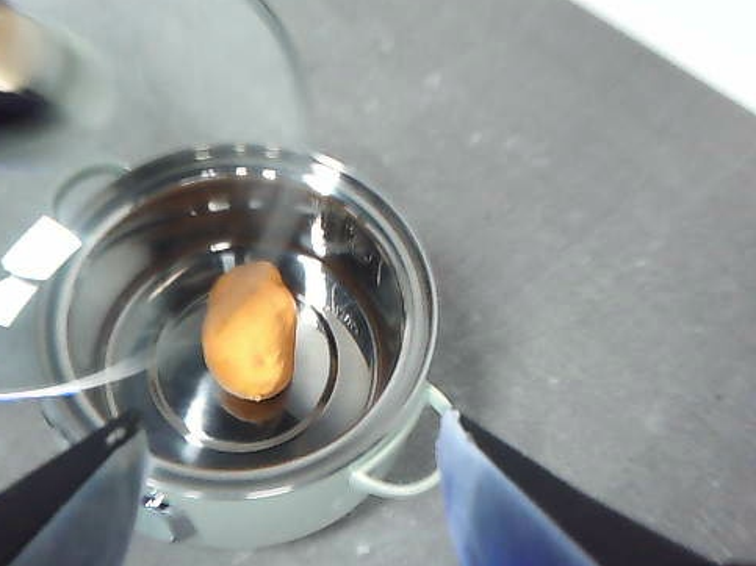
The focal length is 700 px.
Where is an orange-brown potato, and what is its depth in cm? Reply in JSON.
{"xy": [251, 329], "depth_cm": 44.0}
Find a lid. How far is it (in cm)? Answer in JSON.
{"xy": [157, 58], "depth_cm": 70.8}
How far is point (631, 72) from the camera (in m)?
0.703
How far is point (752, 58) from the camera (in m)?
0.645
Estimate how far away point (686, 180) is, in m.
0.638
